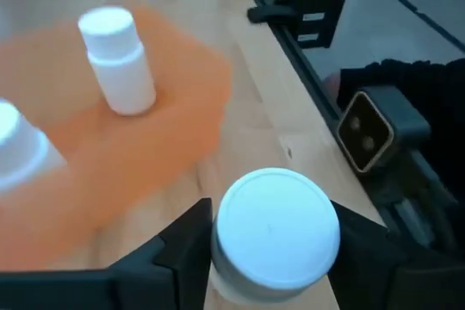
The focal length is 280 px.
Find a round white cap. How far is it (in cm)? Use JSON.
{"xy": [277, 224], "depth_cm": 7.5}
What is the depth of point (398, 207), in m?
0.172
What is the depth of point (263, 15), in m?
0.314
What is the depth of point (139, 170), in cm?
15.9
